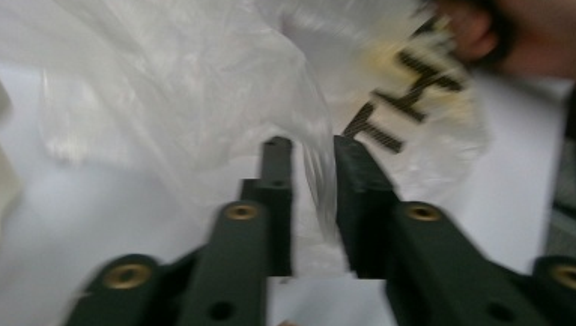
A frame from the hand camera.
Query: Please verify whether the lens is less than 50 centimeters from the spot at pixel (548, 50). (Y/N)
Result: Y
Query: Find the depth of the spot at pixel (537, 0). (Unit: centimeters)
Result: 19.3 centimeters
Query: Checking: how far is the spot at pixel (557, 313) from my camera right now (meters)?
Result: 0.053 meters
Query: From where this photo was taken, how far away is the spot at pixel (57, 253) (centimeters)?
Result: 11.6 centimeters
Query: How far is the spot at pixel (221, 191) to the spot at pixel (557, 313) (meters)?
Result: 0.103 meters
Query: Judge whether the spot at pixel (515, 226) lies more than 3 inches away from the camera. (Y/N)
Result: Y
